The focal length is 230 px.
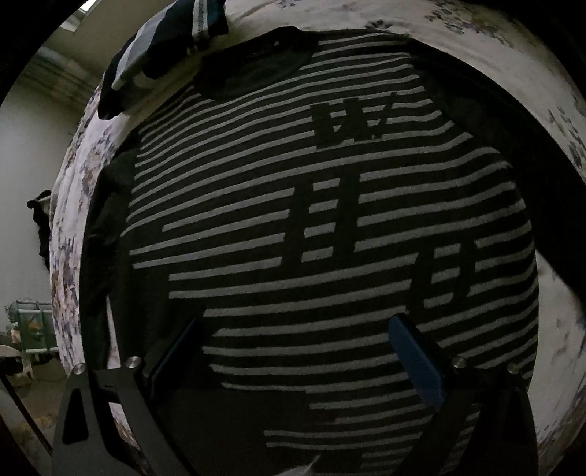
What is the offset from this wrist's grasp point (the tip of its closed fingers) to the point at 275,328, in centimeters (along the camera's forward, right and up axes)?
(4.4, -1.4, -3.0)

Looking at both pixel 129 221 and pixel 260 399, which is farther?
pixel 129 221

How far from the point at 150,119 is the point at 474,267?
1.525 feet

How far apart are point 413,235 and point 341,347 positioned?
0.101m

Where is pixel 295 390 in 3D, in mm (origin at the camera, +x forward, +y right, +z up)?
(161, 2, -117)

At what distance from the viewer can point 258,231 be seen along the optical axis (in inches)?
7.50

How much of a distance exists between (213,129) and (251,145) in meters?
0.065

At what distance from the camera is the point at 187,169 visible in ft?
0.741

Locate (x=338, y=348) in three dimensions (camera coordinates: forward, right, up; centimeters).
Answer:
(15.8, 3.5, -7.6)

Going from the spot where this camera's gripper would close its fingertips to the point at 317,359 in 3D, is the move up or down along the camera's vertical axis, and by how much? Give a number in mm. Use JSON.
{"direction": "down", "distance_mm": 51}

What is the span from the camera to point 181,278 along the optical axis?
209 millimetres

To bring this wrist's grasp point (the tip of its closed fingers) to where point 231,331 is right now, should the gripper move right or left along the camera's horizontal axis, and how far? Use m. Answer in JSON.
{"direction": "left", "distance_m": 0.055}

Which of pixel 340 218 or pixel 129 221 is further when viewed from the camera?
pixel 129 221

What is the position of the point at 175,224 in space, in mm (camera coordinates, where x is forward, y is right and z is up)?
(219, -127, 27)

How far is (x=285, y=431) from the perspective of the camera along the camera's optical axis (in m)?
0.154

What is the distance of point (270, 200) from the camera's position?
0.628 ft

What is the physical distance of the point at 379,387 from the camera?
0.464ft

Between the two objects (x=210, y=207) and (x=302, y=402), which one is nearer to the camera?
(x=302, y=402)

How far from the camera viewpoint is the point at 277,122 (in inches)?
7.95

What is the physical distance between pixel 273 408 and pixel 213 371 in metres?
0.067

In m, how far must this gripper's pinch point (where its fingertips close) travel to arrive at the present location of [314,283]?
0.045

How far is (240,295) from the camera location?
188 mm

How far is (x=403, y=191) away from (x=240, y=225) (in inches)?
5.57

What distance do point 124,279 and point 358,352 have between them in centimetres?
28.4

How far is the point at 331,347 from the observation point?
0.160 meters
